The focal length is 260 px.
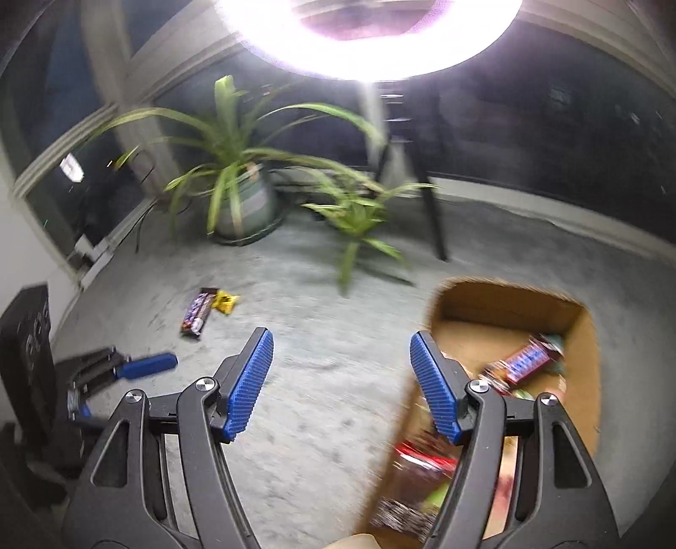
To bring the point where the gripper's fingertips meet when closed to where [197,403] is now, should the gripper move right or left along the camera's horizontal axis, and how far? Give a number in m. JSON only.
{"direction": "left", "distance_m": 0.044}

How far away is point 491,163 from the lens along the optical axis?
36.5cm

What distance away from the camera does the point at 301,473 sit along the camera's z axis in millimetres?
183

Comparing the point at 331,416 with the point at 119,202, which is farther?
the point at 119,202

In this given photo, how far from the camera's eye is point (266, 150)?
1.104 feet

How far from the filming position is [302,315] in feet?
1.005

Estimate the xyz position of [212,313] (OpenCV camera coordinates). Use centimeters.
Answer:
(-17.7, 6.2, 33.2)

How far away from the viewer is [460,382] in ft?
0.251

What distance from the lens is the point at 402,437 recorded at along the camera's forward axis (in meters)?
0.159

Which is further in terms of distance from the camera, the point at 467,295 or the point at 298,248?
the point at 298,248

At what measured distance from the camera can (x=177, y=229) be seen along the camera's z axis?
1.700ft

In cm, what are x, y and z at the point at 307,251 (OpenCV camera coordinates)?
(-4.6, -2.6, 38.1)

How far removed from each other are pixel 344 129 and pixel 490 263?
30.7 cm

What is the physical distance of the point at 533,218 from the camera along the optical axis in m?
0.337

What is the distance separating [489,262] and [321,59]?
0.311 metres

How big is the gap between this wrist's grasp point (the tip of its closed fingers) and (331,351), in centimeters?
14.8

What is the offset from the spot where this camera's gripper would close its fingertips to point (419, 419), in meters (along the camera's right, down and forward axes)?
(0.071, 0.098, 0.067)

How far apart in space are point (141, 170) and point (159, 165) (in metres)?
0.072

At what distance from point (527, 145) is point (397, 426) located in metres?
0.467

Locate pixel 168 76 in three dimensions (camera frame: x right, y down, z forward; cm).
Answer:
(-40.9, -46.2, 39.0)

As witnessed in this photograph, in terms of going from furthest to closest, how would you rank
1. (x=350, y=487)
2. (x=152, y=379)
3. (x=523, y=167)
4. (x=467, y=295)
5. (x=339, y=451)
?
1. (x=523, y=167)
2. (x=152, y=379)
3. (x=467, y=295)
4. (x=339, y=451)
5. (x=350, y=487)

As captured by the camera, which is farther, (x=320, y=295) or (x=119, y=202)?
(x=119, y=202)

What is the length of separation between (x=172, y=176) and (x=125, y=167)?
182mm

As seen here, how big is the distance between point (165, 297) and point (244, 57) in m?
0.460

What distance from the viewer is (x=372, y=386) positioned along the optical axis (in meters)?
0.233

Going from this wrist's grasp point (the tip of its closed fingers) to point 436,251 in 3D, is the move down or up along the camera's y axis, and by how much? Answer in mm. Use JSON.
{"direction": "up", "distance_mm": 60}

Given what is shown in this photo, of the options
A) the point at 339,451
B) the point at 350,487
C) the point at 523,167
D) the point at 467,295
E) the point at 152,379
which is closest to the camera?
the point at 350,487
